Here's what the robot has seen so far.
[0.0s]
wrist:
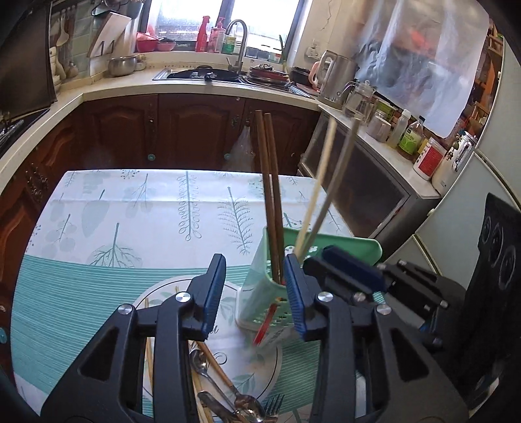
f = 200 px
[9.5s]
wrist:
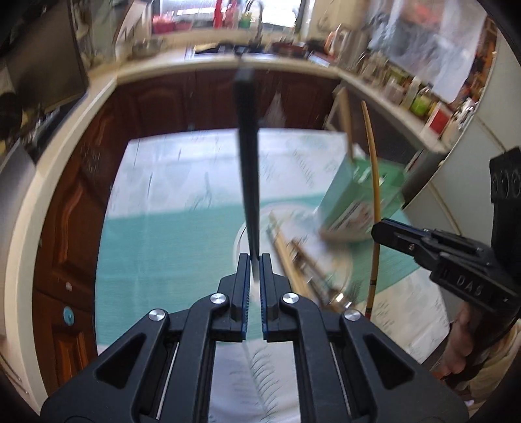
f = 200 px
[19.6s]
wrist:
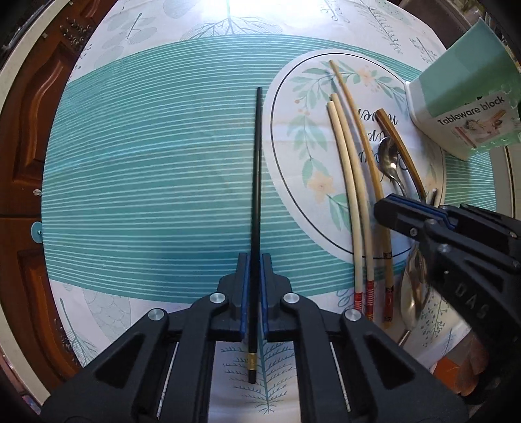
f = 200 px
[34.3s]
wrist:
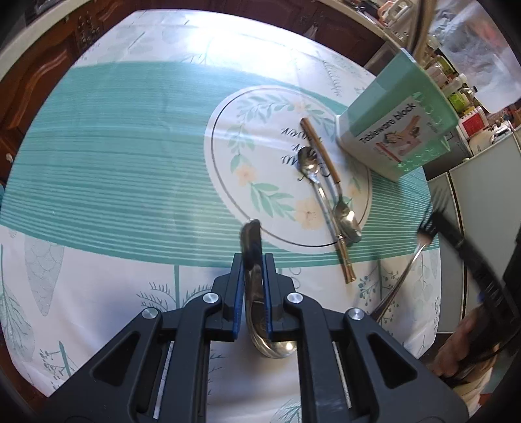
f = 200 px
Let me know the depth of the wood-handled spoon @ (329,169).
0.194 m
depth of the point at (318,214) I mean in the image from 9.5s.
0.347 m
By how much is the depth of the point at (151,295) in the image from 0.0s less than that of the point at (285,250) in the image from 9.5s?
0.085 m
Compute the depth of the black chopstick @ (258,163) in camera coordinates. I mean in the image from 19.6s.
0.134 m
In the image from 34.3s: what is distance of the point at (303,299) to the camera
0.077 m
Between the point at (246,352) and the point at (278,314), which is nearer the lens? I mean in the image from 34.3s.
the point at (278,314)
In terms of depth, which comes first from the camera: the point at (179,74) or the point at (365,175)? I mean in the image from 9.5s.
the point at (365,175)
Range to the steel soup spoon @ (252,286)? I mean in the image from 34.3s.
0.110 m
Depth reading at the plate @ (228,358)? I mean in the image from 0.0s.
0.194 m
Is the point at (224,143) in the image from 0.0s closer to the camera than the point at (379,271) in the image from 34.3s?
no
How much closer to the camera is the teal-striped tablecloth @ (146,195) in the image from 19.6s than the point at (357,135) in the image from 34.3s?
0.062 m
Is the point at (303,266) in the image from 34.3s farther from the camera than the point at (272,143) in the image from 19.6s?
yes
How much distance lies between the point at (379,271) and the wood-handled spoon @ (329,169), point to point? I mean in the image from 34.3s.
0.128 m
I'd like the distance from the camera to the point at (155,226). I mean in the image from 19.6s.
0.130 m
